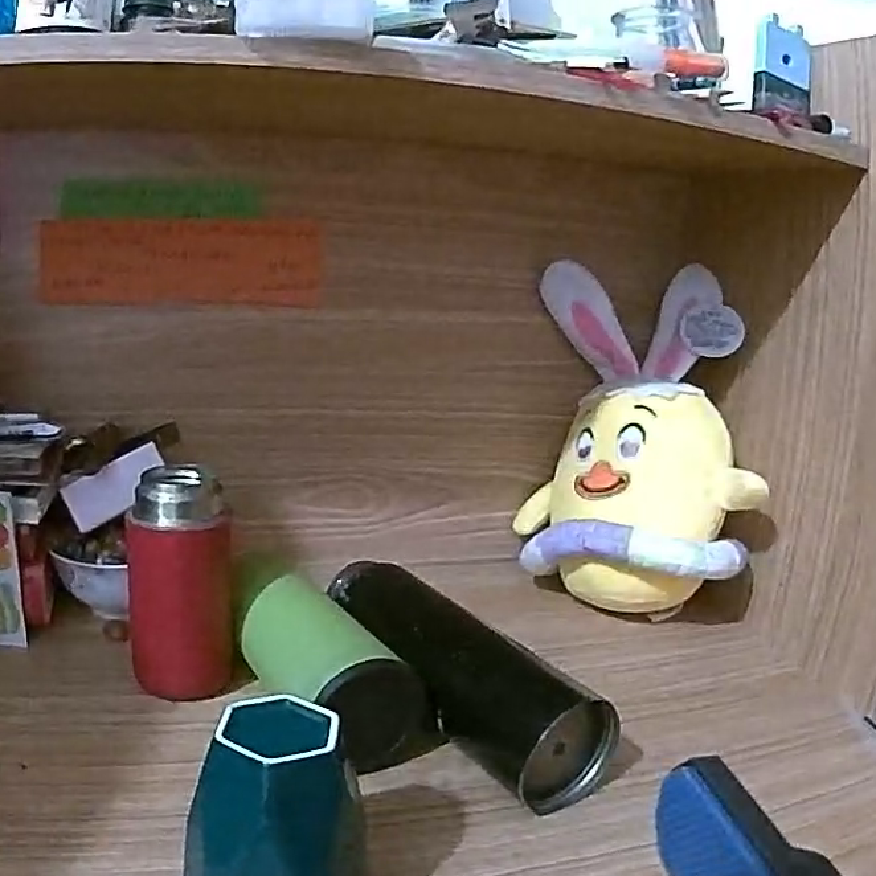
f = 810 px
Q1. How far does the red flask extend at its longest (mm)?
A1. 135 mm

Q2. I'm trying to tell which is farther from the camera, the red flask or the dark green faceted cup.
A2. the red flask

Q3. narrower than 40 mm, the red flask? Answer yes or no.
A3. no

Q4. Work out how far the yellow plush chick seen at x=627, y=518 is from the camera's viewpoint. (in mm)
A4. 546 mm

